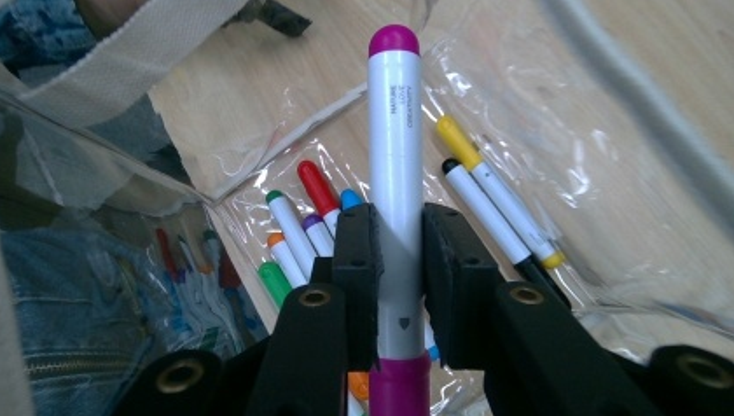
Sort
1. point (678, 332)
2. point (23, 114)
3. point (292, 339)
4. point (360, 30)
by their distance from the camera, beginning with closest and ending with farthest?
point (292, 339) < point (23, 114) < point (678, 332) < point (360, 30)

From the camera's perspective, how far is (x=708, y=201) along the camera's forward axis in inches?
10.67

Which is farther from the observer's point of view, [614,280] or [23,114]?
[614,280]

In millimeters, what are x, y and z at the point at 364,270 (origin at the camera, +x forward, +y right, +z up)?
(76, 0, -12)

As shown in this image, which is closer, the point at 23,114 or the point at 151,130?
the point at 23,114

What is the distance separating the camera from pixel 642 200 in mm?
276

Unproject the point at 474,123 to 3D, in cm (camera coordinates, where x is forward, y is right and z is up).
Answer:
(29.8, 8.4, 6.6)

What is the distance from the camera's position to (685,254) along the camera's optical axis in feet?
0.873

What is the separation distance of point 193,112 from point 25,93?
0.649 feet

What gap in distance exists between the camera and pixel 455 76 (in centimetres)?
30.7

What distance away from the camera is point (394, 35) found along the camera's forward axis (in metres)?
0.117

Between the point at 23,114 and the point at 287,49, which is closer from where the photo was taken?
the point at 23,114

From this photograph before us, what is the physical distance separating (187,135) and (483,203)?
0.246 meters

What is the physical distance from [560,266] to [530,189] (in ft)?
0.195

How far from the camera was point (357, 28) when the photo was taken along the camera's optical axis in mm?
325

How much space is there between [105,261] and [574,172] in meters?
0.381

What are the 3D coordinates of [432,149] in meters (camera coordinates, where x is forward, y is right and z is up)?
(0.297, 0.051, 0.046)

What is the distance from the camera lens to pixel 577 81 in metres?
0.296

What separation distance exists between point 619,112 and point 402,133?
25.7cm

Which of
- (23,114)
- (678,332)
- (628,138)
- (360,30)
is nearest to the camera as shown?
(23,114)

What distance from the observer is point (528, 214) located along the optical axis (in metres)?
0.269

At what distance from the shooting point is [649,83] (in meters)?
0.290

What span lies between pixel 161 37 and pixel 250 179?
0.155m
